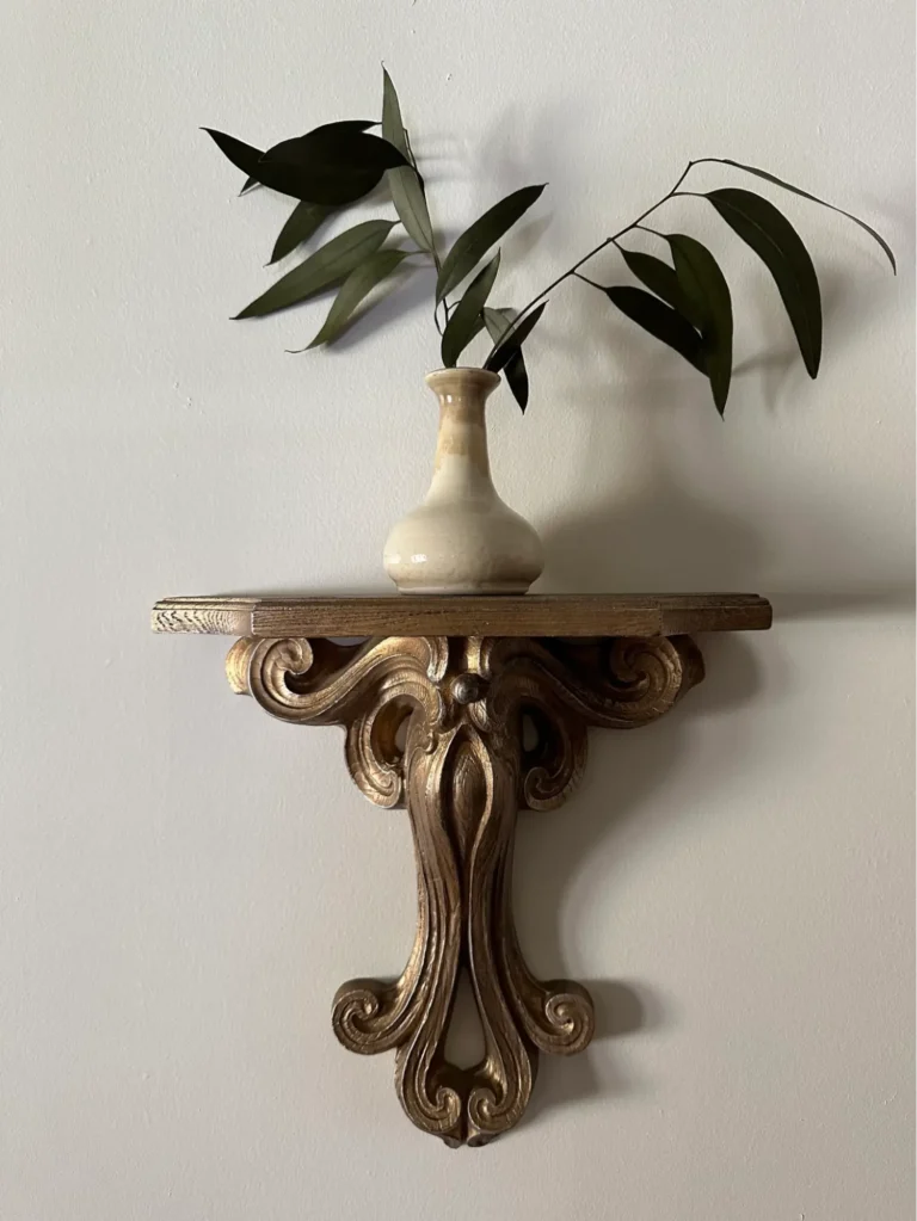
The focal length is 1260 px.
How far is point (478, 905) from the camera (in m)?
0.647
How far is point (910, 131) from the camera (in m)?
0.696
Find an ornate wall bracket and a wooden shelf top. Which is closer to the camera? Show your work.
Ornate wall bracket: at (456, 806), depth ≈ 62.9 cm
Wooden shelf top: at (466, 614), depth ≈ 56.0 cm
Comparison: 56.0 < 62.9
Closer: wooden shelf top
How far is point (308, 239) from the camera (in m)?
0.690
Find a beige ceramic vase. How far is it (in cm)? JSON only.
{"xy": [463, 509], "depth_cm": 60.6}
